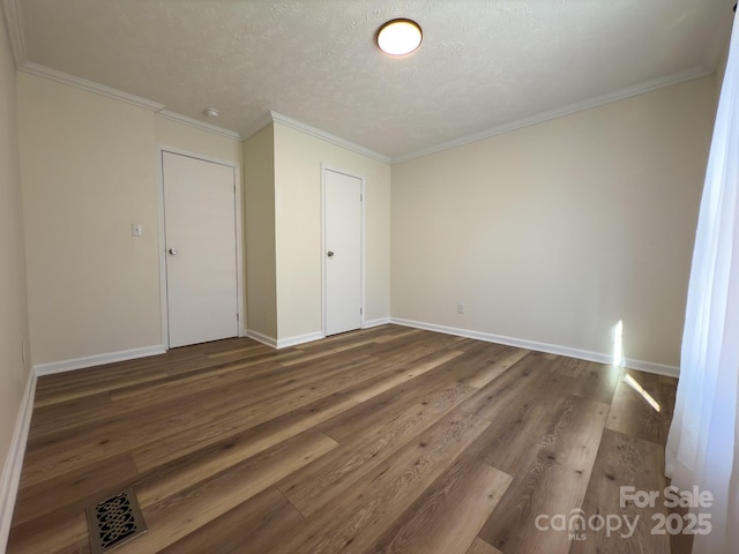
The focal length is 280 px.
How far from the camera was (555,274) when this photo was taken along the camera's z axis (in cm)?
286

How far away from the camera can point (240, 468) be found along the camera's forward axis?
1.28 m

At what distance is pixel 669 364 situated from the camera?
2.32 metres

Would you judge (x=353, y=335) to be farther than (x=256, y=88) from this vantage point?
Yes

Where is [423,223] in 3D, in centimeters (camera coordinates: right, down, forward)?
(74, -74, 391)

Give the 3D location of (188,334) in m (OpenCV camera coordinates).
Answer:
(-1.99, 0.63, 3.13)

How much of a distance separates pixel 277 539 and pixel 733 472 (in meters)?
1.29

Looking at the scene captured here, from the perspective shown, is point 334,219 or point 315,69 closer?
point 315,69

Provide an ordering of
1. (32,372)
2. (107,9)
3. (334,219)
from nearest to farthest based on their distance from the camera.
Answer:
(107,9) < (32,372) < (334,219)

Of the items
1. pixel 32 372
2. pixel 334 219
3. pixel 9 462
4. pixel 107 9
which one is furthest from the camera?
pixel 334 219

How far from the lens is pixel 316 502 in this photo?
3.59 ft

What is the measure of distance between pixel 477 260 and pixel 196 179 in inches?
131

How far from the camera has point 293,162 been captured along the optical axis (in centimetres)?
310

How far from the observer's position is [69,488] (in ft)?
3.82

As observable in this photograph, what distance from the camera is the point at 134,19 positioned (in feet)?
5.70

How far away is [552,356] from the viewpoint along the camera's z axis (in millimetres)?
2816

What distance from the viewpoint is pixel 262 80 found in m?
2.34

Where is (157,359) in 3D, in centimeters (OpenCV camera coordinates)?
(-200, 78, 268)

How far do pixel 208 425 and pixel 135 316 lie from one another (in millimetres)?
1768

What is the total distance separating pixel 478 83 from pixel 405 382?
252cm

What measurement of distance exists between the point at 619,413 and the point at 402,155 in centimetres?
361

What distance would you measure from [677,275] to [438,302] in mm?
2202
